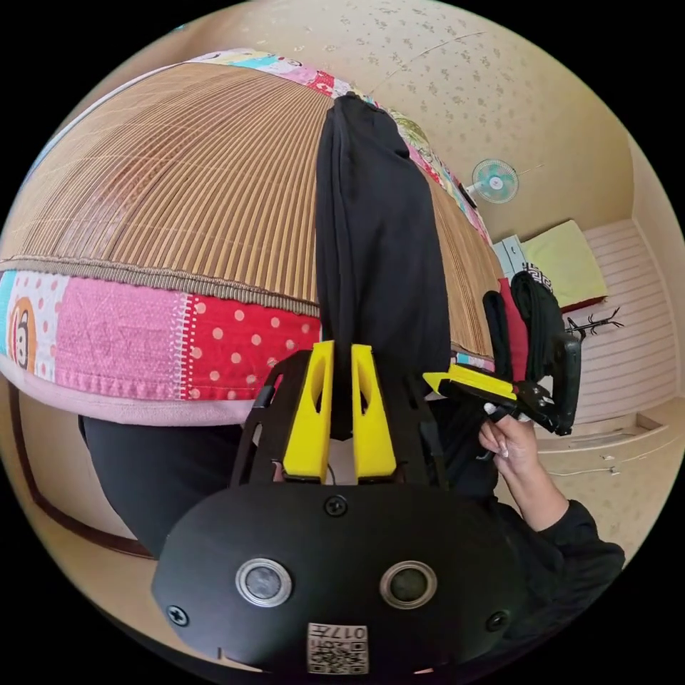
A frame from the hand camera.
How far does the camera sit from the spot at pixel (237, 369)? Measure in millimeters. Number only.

152

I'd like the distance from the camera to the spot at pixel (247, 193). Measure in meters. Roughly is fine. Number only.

0.16

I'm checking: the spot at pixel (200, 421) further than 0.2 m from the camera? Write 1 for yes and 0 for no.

0

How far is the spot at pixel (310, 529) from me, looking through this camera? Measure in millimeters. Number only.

40

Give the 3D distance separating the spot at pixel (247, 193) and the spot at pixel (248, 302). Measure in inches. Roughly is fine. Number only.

5

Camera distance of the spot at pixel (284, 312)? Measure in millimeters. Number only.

168

